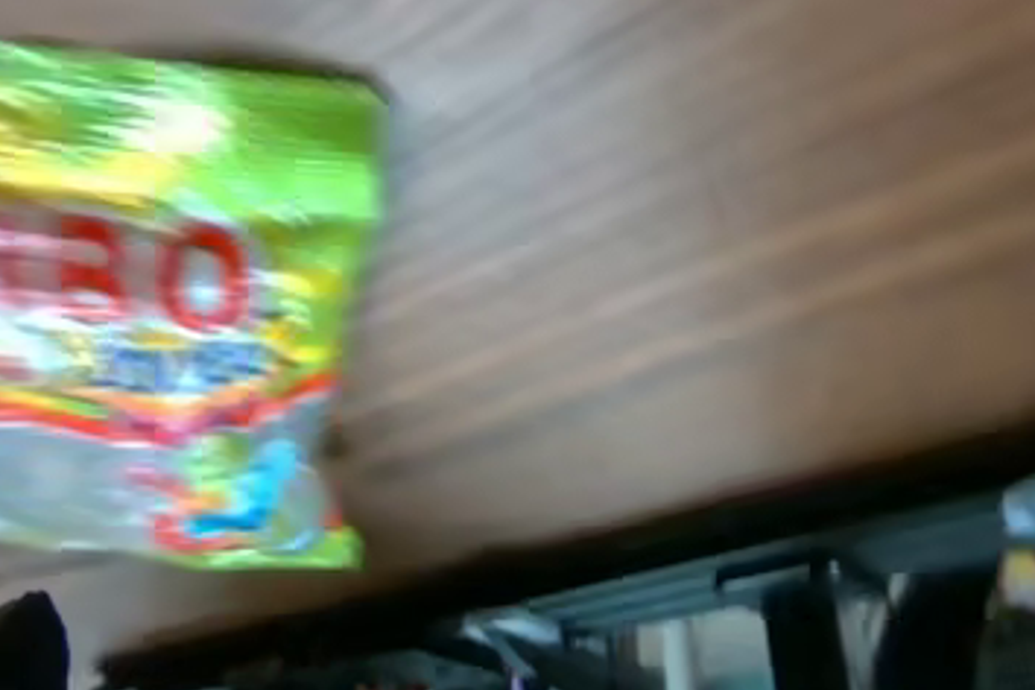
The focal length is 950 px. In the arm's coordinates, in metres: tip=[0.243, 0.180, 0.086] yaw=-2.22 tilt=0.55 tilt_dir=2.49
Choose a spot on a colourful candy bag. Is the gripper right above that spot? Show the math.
Colourful candy bag: at (13, 244)
Where the gripper would land: (525, 6)
Error right in the image ≈ -0.090 m
Error up in the image ≈ -0.035 m
Image right, in the arm's axes = (cos(yaw), sin(yaw)) = (cos(-2.22), sin(-2.22)) = (-0.605, -0.797)
Image up, in the arm's axes = (-sin(yaw), cos(yaw)) = (0.797, -0.605)
Move = error right × image right + error up × image up = -0.090 × (-0.605, -0.797) + (-0.035) × (0.797, -0.605) = (0.027, 0.093) m
New position = tip + move = (0.243, 0.180) + (0.027, 0.093) = (0.270, 0.273) m
Length of the move = √(0.027² + 0.093²) = 0.097 m
Lined up (within 0.02 m)? 0.097 ≥ 0.02, so no
